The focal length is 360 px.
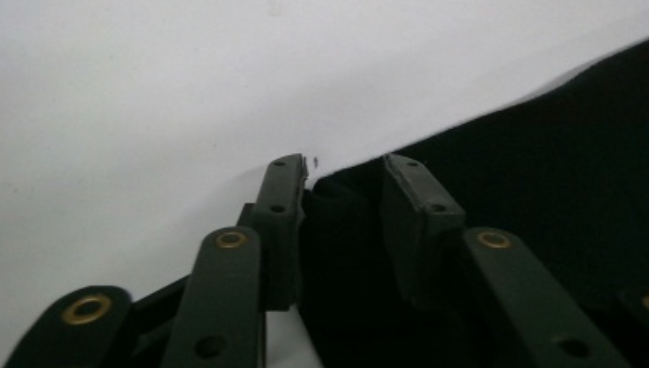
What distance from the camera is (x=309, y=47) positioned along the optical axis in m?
0.13

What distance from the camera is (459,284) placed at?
0.07 metres

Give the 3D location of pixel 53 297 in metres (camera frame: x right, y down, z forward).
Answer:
(-0.075, 0.032, 0.097)

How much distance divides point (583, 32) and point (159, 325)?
18.4cm

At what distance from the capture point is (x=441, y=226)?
0.08 meters

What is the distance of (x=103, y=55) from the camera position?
124 millimetres

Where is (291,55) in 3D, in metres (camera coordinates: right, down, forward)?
(-0.012, -0.047, 0.131)

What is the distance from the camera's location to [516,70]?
13.8 cm

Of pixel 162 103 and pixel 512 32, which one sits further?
pixel 512 32

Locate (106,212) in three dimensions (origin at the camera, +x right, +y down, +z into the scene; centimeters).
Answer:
(-6.6, 0.8, 10.6)

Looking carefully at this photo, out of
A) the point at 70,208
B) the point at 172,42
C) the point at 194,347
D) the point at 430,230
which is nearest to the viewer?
the point at 194,347

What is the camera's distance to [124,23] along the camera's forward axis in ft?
0.42

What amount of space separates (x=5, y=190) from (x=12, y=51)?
51mm

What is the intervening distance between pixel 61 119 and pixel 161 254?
0.06 m

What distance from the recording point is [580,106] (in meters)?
0.14

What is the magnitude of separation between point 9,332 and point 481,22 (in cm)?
18.8

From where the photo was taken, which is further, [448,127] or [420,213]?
[448,127]

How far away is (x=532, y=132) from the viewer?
0.427 ft

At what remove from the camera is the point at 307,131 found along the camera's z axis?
0.400ft

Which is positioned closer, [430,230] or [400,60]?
[430,230]

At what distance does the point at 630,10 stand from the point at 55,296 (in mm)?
238

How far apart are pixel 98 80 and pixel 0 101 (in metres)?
0.03

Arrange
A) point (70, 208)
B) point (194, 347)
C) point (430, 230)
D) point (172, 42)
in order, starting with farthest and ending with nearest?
point (172, 42) → point (70, 208) → point (430, 230) → point (194, 347)
